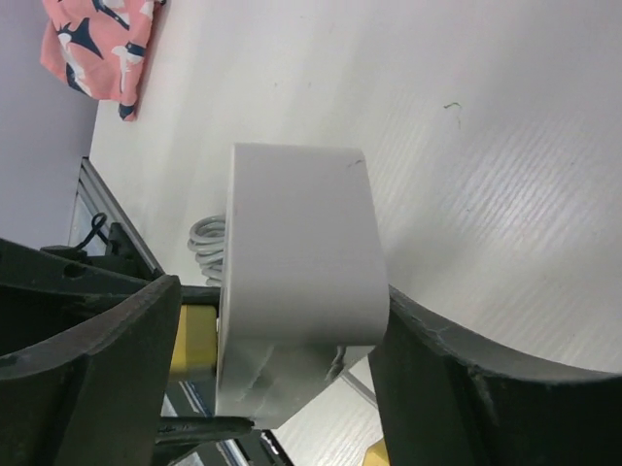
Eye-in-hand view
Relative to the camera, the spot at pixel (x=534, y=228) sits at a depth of 22.8cm.
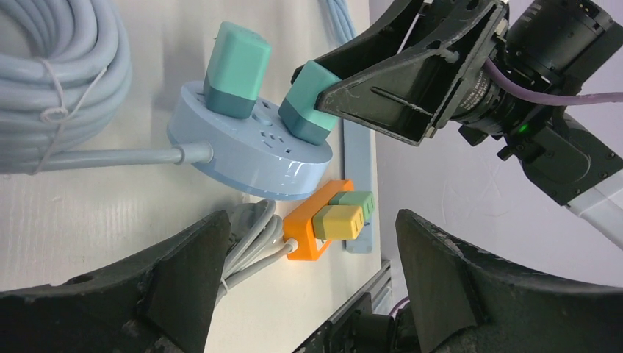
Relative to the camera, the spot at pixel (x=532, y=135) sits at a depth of 26.9cm.
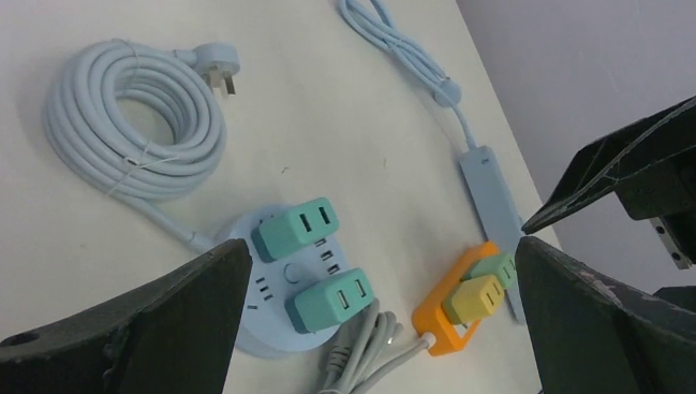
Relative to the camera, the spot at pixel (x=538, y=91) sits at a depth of 81.2cm.
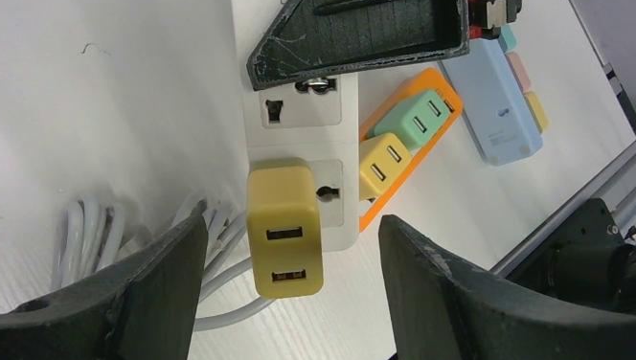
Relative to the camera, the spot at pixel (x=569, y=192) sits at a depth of 44.4cm.
